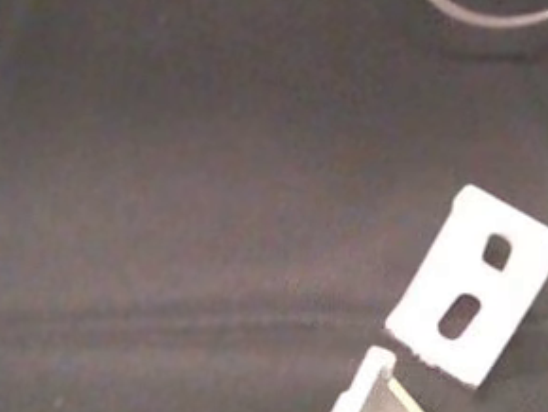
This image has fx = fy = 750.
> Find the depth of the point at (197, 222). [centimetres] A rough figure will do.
About 28 centimetres from the camera.
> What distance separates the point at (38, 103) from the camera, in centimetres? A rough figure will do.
I'd estimate 32 centimetres.
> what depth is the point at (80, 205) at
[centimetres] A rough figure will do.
The depth is 29 centimetres.
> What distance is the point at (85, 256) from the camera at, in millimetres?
271 millimetres, roughly.
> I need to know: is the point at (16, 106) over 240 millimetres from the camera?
Yes.
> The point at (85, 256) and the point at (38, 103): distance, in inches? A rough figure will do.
Close to 3 inches.
